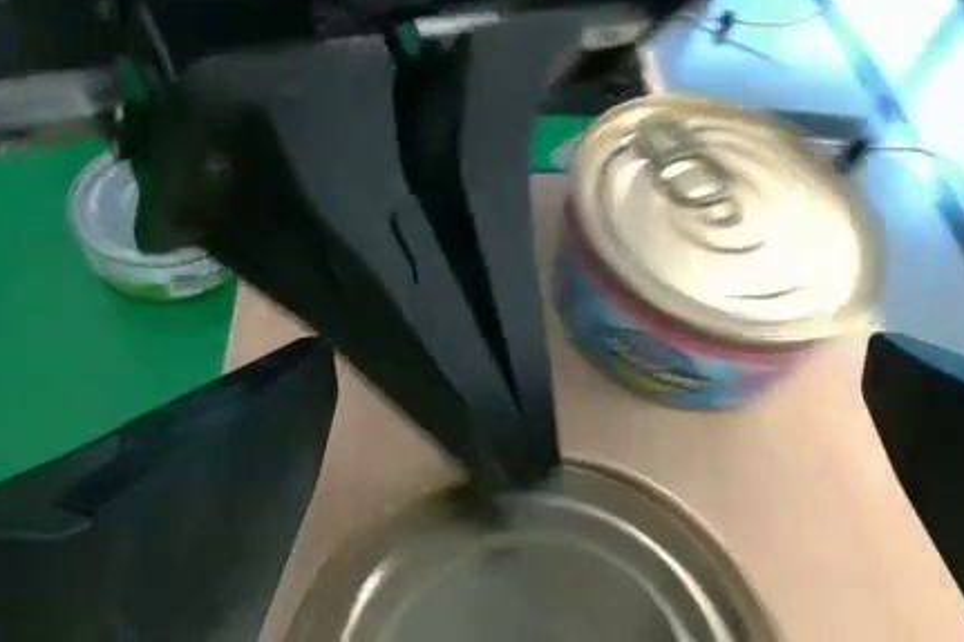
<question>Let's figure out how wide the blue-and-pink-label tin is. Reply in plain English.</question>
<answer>I'd estimate 8.2 centimeters.</answer>
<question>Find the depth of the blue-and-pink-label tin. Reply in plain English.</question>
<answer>18.2 centimeters, roughly.</answer>
